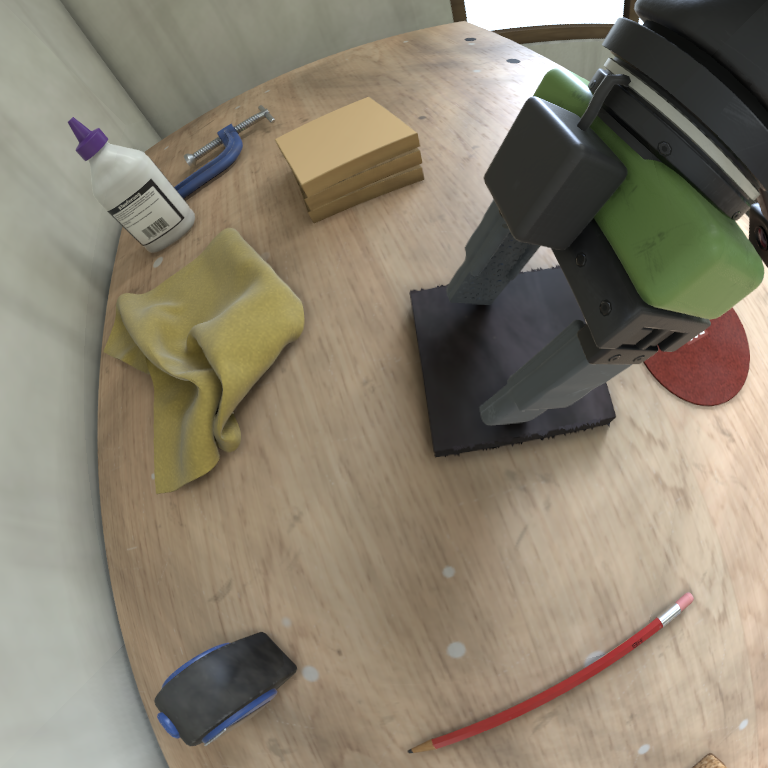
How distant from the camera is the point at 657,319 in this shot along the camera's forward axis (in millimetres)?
86

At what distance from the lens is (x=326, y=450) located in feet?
0.722

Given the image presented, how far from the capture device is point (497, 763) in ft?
0.423

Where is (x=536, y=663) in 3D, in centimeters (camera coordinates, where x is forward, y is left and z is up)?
(15.0, -7.9, -14.5)

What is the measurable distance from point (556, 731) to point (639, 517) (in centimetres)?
12.8

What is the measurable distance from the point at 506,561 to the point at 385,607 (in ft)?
0.224

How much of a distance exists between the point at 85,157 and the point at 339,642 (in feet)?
1.366

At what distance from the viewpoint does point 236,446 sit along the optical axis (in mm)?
232

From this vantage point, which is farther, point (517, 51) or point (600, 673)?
point (517, 51)

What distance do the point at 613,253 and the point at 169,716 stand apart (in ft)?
0.863

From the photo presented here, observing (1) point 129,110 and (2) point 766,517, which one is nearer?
(2) point 766,517

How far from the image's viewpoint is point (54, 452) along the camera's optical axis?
222 millimetres

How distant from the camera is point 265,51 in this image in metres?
0.510

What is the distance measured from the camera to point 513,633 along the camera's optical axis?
16.0 centimetres

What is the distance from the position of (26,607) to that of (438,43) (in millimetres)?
782

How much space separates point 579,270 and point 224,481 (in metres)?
0.227

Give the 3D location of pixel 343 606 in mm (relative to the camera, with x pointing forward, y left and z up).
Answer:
(184, 22, -122)

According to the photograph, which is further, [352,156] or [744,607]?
[352,156]

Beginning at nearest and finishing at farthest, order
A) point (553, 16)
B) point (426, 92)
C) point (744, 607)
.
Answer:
point (744, 607) < point (426, 92) < point (553, 16)

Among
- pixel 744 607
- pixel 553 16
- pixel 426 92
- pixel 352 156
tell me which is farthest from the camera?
pixel 553 16

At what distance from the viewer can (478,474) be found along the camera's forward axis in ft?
0.642

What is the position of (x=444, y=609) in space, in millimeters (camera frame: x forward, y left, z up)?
(173, -31, -117)

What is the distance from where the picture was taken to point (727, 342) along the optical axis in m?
0.180
